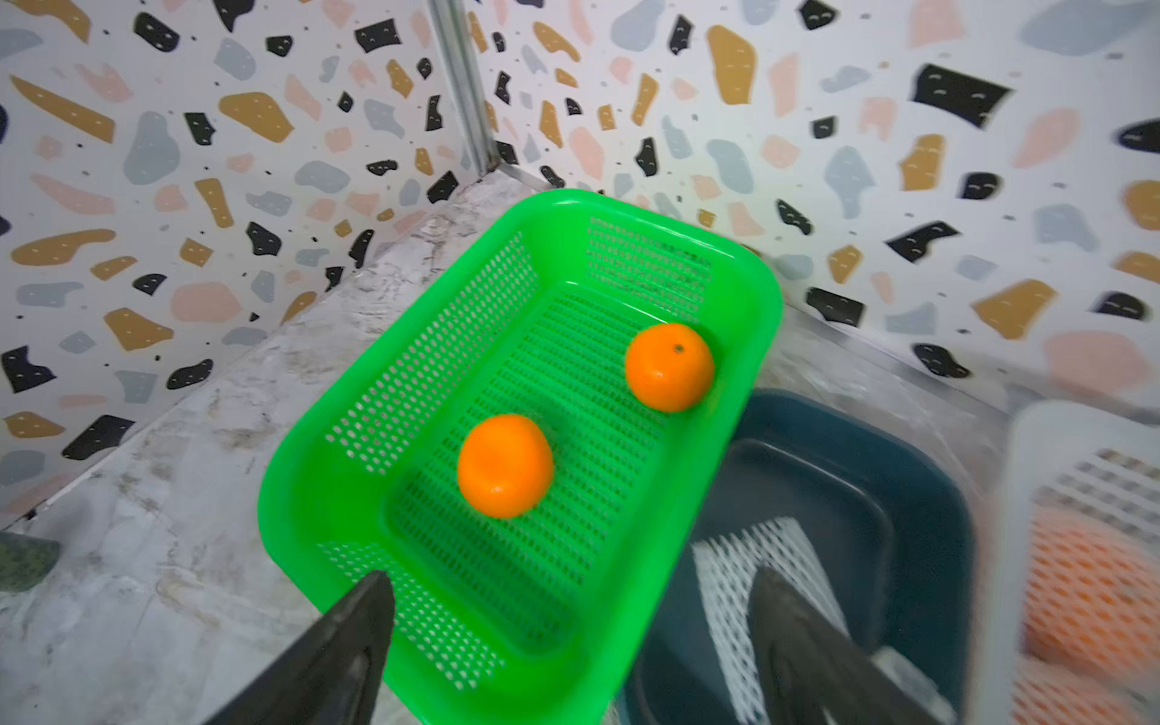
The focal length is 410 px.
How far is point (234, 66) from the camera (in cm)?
39.5
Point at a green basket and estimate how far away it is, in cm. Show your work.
Location: (529, 597)
Edge pixels: (395, 691), (609, 199)
Apparent size = √((609 − 395)² + (691 − 199)²) = 537 px
Actual size ≈ 37.5 cm
Depth = focal length × actual size ÷ apparent size = 410 × 37.5 ÷ 537 = 28.6 cm
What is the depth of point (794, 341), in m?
0.408
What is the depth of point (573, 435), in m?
0.371
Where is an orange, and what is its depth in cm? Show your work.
Location: (505, 454)
Edge pixels: (478, 425), (531, 509)
Apparent size = √((531 − 478)² + (509 − 425)²) = 99 px
Actual size ≈ 7.2 cm
Depth = focal length × actual size ÷ apparent size = 410 × 7.2 ÷ 99 = 29.8 cm
